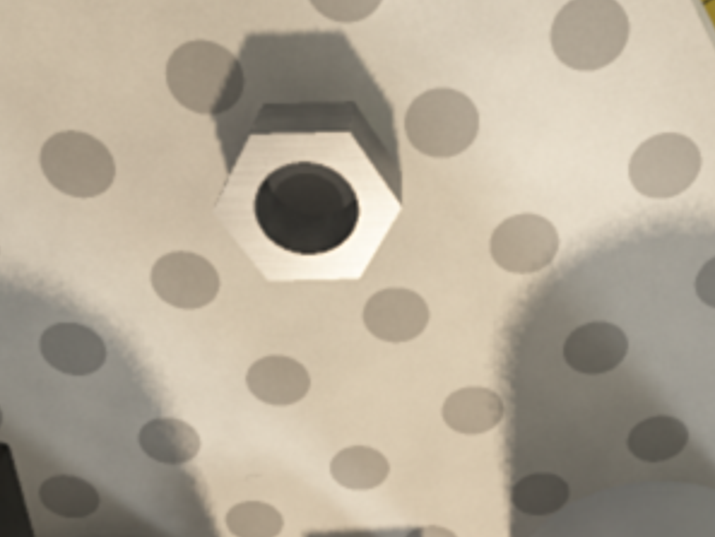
Estimate the camera's range to the point at x=610, y=302. Roughly is fine. Use a full sentence.
=> The estimated depth of the point at x=610, y=302 from the camera is 19 cm.
the point at x=607, y=25 further than 9 cm from cam
=> yes
What's the depth to the point at x=615, y=18? Roughly is fine. Use a full sentence.
=> The camera is separated from the point at x=615, y=18 by 16 cm.
